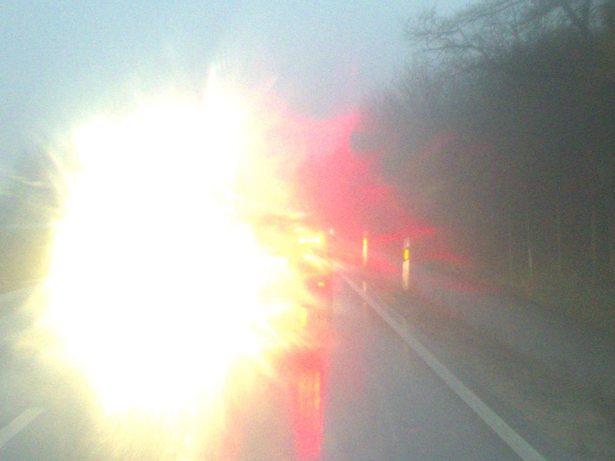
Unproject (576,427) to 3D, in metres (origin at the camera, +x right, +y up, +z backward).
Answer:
(2.05, -1.49, -13.86)

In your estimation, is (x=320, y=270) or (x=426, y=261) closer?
(x=320, y=270)

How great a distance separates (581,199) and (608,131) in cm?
990

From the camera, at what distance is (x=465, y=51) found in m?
40.7

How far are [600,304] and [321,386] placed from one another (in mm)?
10925

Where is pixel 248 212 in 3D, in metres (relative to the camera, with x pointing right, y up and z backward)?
(-0.77, 0.24, -23.78)

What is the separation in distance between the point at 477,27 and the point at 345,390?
18.2 meters

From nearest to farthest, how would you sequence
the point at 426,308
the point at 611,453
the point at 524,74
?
the point at 611,453 → the point at 426,308 → the point at 524,74

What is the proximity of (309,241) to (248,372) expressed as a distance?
6.11 ft

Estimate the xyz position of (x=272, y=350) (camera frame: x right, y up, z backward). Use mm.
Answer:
(-457, -1562, -23917)

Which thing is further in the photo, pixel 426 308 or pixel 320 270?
pixel 426 308

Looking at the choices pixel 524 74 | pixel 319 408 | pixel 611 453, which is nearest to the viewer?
pixel 611 453

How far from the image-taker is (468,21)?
40642 millimetres

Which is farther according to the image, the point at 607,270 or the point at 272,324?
the point at 607,270

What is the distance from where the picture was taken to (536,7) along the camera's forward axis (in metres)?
36.7

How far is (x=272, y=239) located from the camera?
23800 mm

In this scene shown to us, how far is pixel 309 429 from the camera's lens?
2376cm

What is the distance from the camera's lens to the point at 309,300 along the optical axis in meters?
23.9

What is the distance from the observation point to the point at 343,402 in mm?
23889

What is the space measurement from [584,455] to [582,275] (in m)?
30.3

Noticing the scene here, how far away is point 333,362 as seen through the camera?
23829 millimetres

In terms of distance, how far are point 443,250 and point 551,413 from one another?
2192cm

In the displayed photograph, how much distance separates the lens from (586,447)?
12.7m
